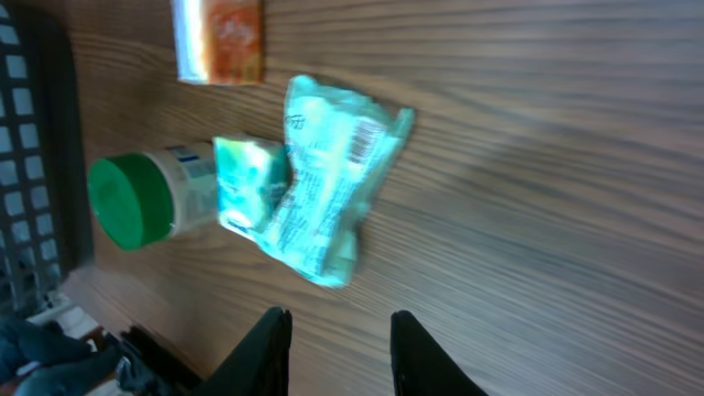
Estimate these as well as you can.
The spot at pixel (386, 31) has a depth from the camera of 0.200 m.
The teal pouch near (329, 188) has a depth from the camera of 0.210 m.
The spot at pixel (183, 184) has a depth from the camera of 0.251 m.
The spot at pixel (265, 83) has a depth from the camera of 0.254 m.
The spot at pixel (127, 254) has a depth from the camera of 0.442 m.
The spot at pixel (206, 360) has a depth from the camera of 0.406 m.
